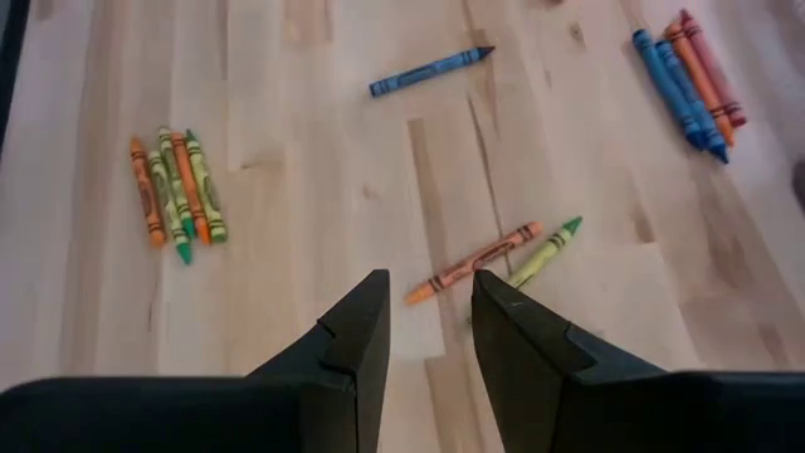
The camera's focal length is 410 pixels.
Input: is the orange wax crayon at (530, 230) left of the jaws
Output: Nope
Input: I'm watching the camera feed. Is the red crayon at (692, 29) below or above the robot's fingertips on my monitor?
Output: Above
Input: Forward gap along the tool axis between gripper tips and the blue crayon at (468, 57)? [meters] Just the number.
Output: 0.212
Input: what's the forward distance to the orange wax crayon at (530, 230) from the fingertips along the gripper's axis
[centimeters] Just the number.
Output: 13.2
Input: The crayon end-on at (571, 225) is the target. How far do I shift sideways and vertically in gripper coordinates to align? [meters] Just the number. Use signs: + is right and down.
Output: (0.090, 0.030)
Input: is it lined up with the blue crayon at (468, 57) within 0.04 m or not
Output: Nope
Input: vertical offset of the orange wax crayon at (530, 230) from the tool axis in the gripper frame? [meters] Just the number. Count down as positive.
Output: 0.034
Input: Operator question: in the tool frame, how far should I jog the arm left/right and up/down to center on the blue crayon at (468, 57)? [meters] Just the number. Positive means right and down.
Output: (0.036, -0.064)
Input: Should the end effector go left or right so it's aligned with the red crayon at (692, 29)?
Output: right
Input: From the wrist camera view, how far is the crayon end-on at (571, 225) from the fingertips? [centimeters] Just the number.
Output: 16.1
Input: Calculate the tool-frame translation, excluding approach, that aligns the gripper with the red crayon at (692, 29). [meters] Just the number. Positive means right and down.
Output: (0.181, -0.081)
